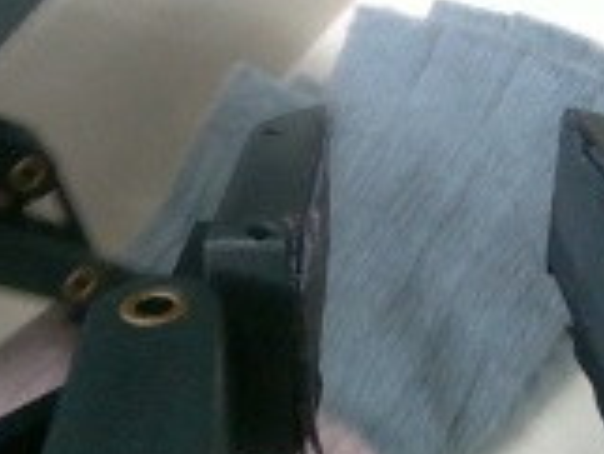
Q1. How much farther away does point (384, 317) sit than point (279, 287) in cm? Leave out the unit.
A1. 10.9

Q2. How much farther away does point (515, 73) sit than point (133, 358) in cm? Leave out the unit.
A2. 12.9

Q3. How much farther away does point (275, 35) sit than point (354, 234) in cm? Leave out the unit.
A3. 4.7

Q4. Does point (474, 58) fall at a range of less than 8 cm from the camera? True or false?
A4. false

